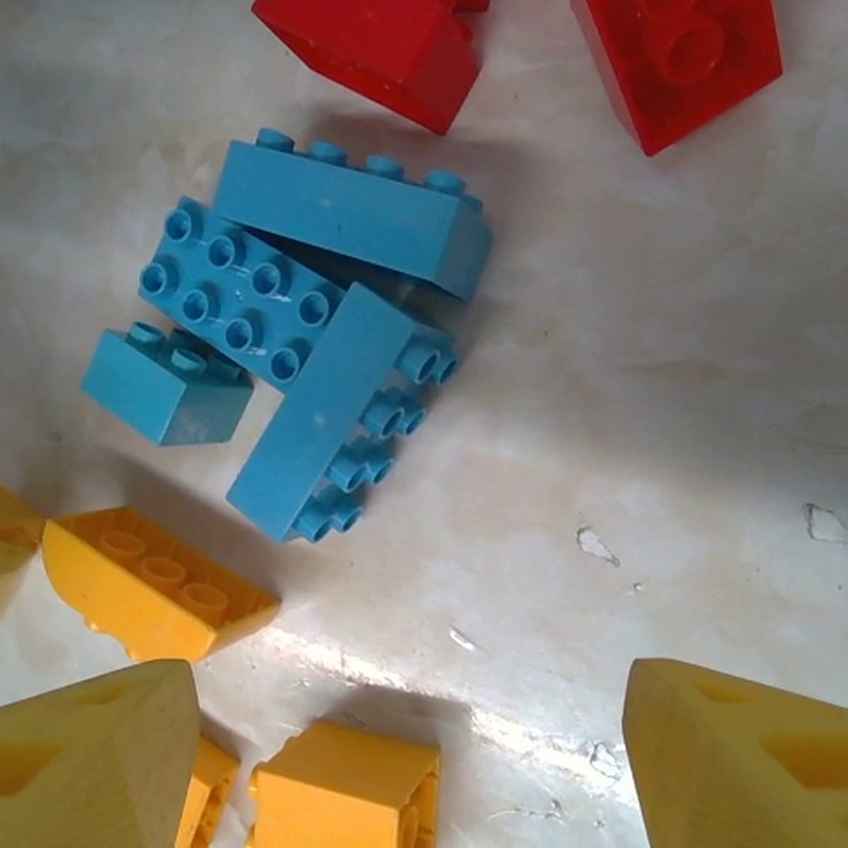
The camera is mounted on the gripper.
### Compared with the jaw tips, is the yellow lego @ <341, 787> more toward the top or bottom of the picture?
bottom

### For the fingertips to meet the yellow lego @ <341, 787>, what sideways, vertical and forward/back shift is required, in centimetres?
1.6 centimetres to the left, 7.8 centimetres down, 4.5 centimetres forward

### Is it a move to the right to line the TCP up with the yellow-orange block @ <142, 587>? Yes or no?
no

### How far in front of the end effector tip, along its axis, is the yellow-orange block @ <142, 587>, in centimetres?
7.9 centimetres

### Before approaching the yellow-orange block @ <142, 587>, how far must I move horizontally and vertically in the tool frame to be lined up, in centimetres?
7.0 centimetres to the left, 4.4 centimetres down

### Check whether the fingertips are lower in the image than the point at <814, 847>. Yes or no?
no

